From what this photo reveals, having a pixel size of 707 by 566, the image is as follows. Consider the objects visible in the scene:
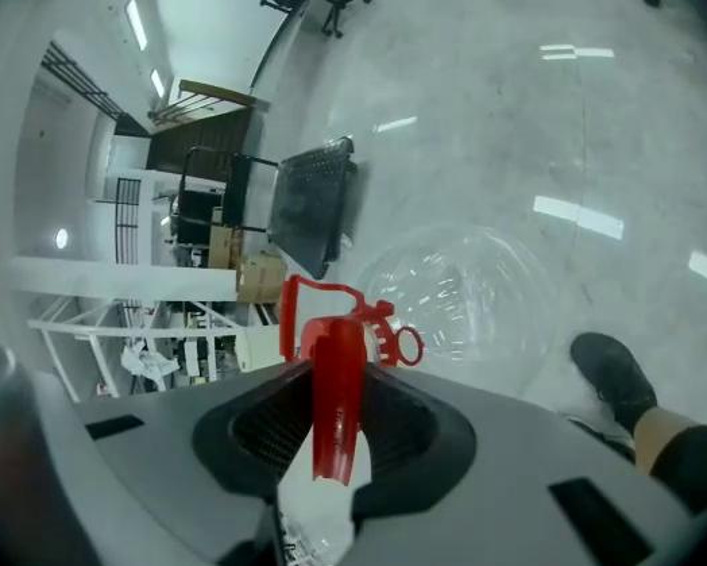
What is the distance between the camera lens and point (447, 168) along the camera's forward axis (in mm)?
561

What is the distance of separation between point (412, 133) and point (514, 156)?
1.307ft

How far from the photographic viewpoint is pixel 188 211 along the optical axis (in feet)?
7.359

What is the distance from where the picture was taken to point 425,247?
643 millimetres

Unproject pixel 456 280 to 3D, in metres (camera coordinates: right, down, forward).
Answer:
(0.302, -0.004, 0.567)

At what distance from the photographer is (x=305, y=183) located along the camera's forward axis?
941mm

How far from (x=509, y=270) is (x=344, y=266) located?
0.686 meters

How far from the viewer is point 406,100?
0.648 metres

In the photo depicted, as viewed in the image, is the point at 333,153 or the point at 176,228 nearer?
the point at 333,153

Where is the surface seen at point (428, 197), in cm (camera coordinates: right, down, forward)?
(25.2, -27.7, 62.2)

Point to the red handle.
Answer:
(335, 385)

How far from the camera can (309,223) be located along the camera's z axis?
90.2 centimetres

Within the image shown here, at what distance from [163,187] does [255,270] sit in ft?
21.279

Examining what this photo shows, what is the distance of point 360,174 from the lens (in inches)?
34.59

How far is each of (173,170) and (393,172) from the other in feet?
11.270

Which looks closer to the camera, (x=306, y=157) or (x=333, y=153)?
(x=333, y=153)

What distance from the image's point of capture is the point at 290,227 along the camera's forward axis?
3.531 ft

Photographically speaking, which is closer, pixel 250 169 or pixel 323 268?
pixel 323 268
